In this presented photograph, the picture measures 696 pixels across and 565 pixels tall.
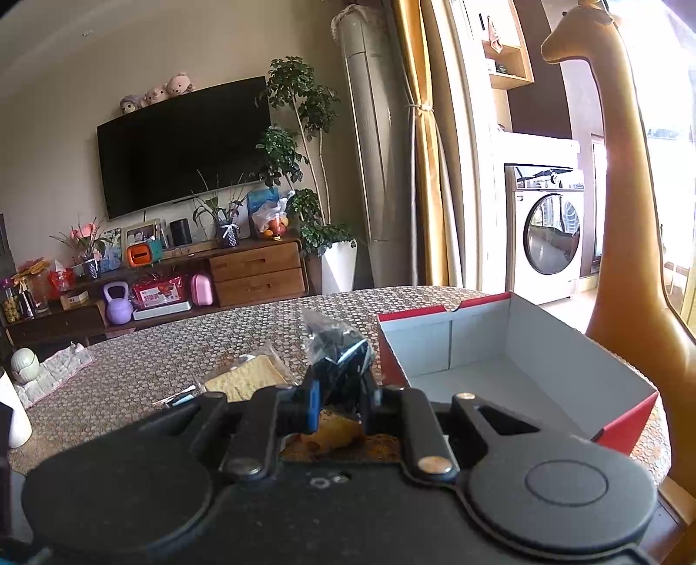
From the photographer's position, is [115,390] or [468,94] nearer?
[115,390]

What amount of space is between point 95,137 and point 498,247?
2621 mm

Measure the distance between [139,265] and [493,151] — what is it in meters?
1.993

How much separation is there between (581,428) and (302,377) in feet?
1.303

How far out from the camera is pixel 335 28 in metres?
1.370

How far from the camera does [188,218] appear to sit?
184.3 cm

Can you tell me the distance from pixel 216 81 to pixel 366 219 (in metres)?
1.304

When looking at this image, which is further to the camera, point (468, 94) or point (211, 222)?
point (211, 222)

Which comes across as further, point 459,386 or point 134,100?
point 134,100

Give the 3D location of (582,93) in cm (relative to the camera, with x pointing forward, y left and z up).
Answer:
(134.1, -156.0, 131.8)

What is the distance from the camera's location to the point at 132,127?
153.9cm

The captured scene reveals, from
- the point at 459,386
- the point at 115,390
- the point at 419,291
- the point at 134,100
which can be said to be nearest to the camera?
the point at 459,386

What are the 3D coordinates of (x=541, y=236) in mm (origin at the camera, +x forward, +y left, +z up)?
(1524, -1100, 331)

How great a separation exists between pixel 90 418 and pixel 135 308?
1.594 metres

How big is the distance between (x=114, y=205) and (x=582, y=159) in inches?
119.40

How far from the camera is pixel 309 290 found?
188.4 cm

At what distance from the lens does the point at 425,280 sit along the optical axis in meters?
1.589

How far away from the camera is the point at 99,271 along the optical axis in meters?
1.710

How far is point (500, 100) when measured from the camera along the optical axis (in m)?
1.908

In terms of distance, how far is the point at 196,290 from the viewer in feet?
5.616

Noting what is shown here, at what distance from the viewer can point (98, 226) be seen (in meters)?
1.727

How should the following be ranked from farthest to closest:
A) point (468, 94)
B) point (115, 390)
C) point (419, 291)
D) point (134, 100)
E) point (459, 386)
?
point (134, 100) > point (468, 94) > point (419, 291) > point (115, 390) > point (459, 386)

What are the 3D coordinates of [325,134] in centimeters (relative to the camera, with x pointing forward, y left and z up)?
(169.3, 9.5, 92.6)
